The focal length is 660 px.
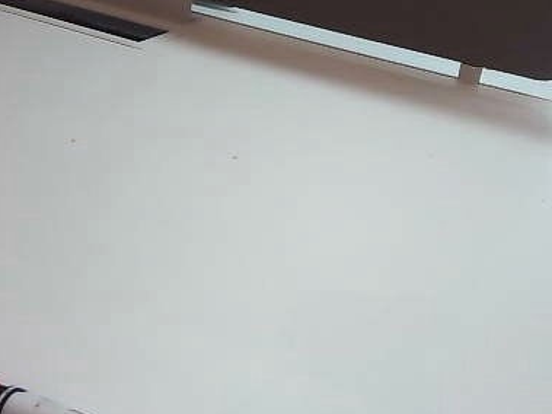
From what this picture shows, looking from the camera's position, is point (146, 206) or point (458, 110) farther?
point (458, 110)

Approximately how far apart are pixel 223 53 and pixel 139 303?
1.349 feet

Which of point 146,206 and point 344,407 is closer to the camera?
point 344,407

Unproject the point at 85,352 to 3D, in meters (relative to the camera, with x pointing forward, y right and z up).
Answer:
(0.317, -0.088, -0.067)

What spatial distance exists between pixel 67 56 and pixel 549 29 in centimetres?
46.4

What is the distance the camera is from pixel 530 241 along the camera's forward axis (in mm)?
430

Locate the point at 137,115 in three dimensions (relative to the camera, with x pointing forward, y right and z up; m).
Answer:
(0.548, -0.112, 0.074)

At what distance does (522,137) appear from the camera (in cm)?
57.8

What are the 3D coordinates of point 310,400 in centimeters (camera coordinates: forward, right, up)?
(29.9, 1.6, -8.7)

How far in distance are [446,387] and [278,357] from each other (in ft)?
0.267

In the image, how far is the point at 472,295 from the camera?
14.76 inches

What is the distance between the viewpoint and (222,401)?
0.295m

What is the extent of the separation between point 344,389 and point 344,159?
239 mm

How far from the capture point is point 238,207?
438mm

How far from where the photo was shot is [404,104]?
0.623 m

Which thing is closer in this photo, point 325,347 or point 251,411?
point 251,411

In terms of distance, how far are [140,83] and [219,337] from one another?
341 mm

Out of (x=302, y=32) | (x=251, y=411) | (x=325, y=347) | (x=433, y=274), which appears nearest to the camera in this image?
(x=251, y=411)

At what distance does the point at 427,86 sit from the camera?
0.669 m

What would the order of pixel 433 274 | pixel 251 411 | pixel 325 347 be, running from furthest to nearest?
pixel 433 274, pixel 325 347, pixel 251 411

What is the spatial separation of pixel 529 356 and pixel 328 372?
0.107 m

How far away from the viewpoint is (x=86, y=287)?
1.168 ft

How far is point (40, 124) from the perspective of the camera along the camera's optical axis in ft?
1.705
